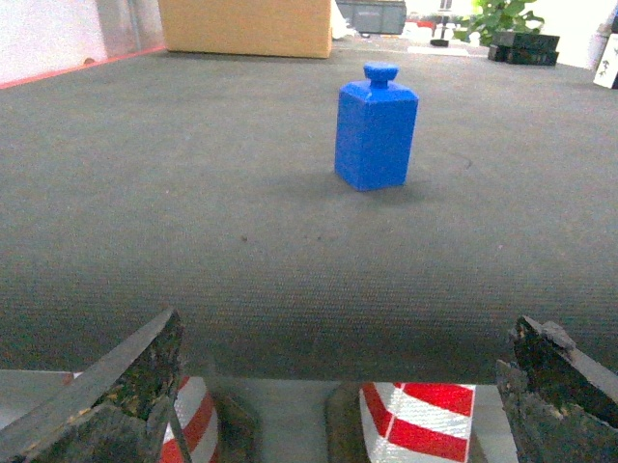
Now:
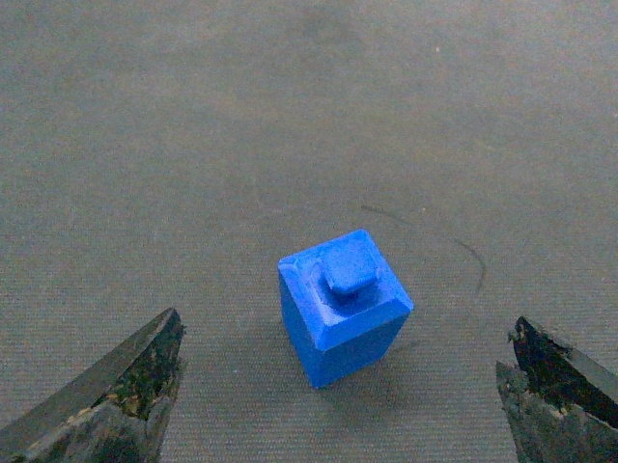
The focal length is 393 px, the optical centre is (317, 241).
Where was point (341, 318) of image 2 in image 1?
[378, 90]
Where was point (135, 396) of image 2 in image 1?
on the gripper
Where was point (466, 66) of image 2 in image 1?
[449, 105]
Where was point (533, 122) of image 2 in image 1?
[499, 123]
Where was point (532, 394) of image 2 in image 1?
on the gripper
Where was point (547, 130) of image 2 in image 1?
[509, 125]
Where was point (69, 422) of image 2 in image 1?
on the gripper
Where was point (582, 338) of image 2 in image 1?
[545, 186]
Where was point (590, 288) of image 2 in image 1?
[548, 171]
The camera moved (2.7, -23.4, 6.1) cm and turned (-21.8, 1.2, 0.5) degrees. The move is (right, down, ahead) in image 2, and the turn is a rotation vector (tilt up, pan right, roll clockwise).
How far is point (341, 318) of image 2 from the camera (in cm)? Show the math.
In image 1: (378, 90)
Lens distortion: small
Without the rotation = (378, 90) rotated by (21.8, -1.2, -0.5) degrees = (382, -123)
Shift in y = -123 - 318 = -441 px
Pixels from centre = -123 - 241 = -364 px
Depth = (focal length * move down - pixels from centre * move ahead) / shift = (393 * (-23.4) - (-364) * 6.1) / (-441) = (-9196.2 - (-2220.4)) / (-441) = -6975.8 / (-441) = 15.8 cm
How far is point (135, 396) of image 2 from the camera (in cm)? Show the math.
In image 1: it moves with the camera, so can't triangulate
Depth ~ 7.7 cm
